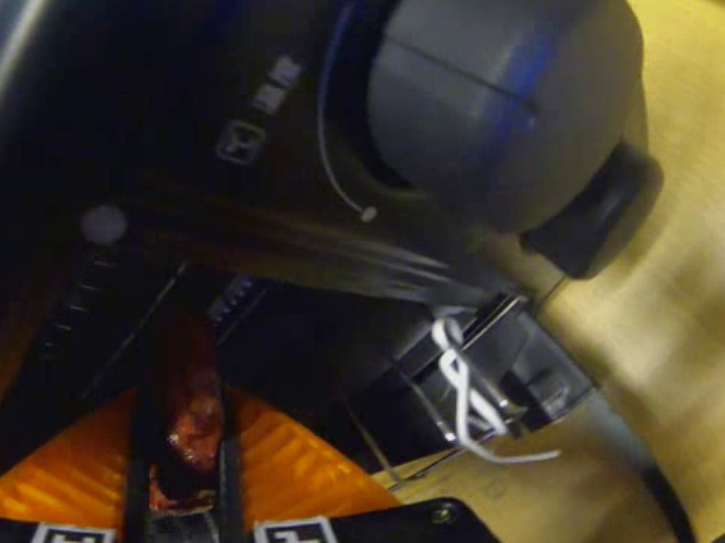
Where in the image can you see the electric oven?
[170, 14]

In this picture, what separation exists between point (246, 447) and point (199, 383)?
22 mm

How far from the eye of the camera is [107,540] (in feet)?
0.208

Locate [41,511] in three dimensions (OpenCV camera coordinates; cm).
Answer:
(-5.3, 5.7, 6.9)

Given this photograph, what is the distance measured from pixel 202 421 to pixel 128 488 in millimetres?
26

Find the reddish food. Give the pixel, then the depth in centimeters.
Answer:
[191, 426], 10.5 centimeters

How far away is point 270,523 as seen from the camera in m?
0.076

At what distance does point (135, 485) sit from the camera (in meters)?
0.087

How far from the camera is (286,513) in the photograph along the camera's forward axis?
3.40 inches

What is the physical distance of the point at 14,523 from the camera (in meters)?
0.058

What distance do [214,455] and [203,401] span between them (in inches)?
0.61

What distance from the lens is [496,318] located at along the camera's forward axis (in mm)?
158

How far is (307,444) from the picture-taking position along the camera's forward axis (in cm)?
11.3

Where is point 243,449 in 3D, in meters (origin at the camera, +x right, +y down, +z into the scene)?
(-0.024, 0.048, 0.107)

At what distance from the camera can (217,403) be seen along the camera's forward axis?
11.2 centimetres

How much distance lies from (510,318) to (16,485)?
146 mm
